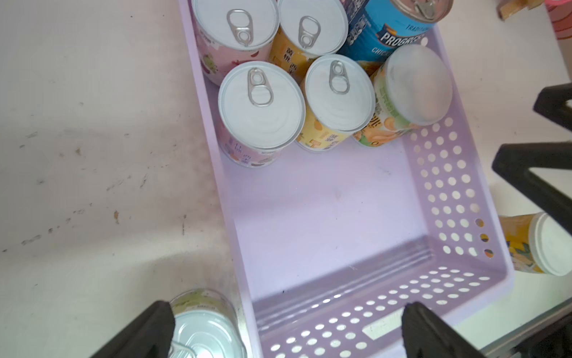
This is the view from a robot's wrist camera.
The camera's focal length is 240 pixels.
(1) Compare the spot at pixel (539,70) with the spot at pixel (128,333): which one is closer to the camera?
Solution: spot at pixel (128,333)
(2) nearer the camera? the spot at pixel (467,296) or the basket at (441,190)
Solution: spot at pixel (467,296)
(3) Is the loose can at (208,340) nearer than 13 in to the camera or not? Yes or no?
Solution: Yes
(4) Report the depth value at the spot at pixel (308,267). Measure in inches. Number only.
Solution: 10.1
(5) How far does the camera sit from the spot at pixel (71,345)? Measure in inches. Number only.
Solution: 7.5
(6) Give the depth of the spot at pixel (228,66) relative to the camera. Measure in inches. Number only.
Solution: 8.8
(7) Please report the distance between the lens and the spot at pixel (280,171). Measure in inches. Number only.
Solution: 10.4
